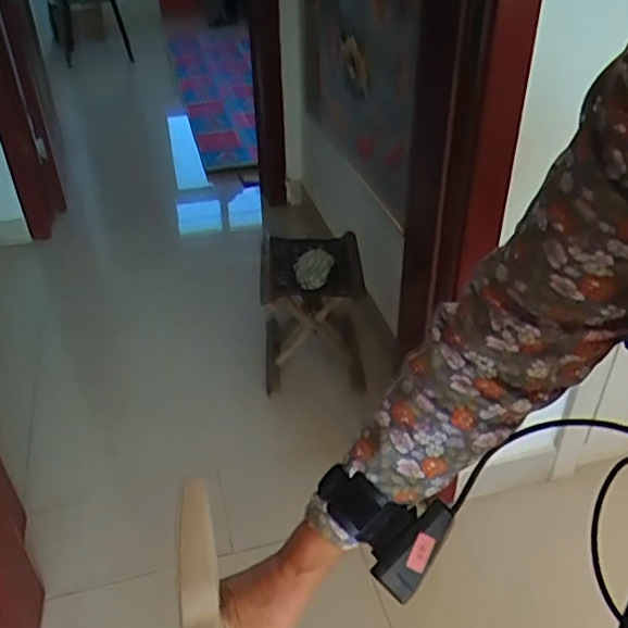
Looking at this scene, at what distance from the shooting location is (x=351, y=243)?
181.3cm

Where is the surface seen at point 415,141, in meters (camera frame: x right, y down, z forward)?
(0.190, -0.323, 1.206)

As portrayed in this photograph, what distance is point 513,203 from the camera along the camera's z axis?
39.81 inches

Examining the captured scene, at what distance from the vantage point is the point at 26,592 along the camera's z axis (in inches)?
46.86

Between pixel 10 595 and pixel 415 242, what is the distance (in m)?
1.015

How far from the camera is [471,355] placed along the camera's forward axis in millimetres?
421

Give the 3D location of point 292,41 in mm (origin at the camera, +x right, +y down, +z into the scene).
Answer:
(-88, -1131, 2674)

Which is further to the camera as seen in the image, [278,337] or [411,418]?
[278,337]

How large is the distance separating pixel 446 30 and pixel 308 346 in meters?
0.929

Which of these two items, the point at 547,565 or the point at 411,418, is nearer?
the point at 411,418

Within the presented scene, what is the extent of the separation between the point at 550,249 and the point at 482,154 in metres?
0.656

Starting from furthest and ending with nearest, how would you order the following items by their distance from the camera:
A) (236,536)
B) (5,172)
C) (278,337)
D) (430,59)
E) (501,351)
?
(5,172)
(278,337)
(236,536)
(430,59)
(501,351)

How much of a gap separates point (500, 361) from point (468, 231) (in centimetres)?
65.1

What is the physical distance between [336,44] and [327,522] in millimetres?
2529

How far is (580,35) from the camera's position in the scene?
0.929 m

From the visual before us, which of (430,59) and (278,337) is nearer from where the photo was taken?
(430,59)

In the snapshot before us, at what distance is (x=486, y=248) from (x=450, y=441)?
2.183ft

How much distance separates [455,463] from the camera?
445mm

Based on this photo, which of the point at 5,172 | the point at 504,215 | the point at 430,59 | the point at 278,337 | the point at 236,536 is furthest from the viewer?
the point at 5,172

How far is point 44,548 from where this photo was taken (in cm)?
134.8

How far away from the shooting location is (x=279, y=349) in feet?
6.088

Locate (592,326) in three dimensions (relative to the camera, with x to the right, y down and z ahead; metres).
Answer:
(0.156, 0.007, 0.361)

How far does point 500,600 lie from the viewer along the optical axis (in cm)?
110.5
